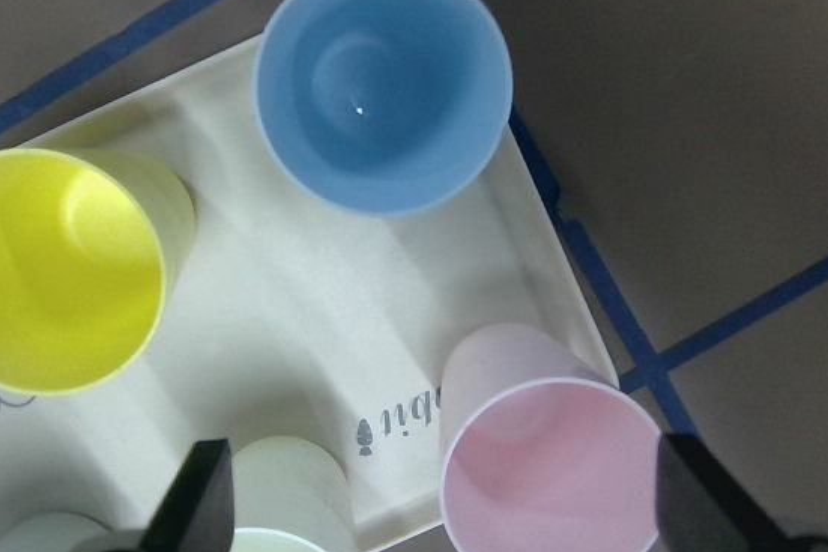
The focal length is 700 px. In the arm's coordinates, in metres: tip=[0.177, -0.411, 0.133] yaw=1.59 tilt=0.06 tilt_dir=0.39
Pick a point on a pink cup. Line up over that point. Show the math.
Pink cup: at (547, 447)
Where the gripper would land: (408, 289)
Error right in the picture ≈ 0.056 m
Error up in the picture ≈ -0.064 m
Picture right, in the arm's axes = (cos(yaw), sin(yaw)) = (cos(1.59), sin(1.59)) = (-0.019, 1.000)
Picture up, in the arm's axes = (-sin(yaw), cos(yaw)) = (-1.000, -0.019)
Move = error right × picture right + error up × picture up = 0.056 × (-0.019, 1.000) + (-0.064) × (-1.000, -0.019) = (0.063, 0.057) m
Target = tip + move = (0.177, -0.411) + (0.063, 0.057) = (0.240, -0.354) m
Length of the move = √(0.063² + 0.057²) = 0.085 m
Lined up before moving (within 0.02 m)? 0.085 ≥ 0.02, so no
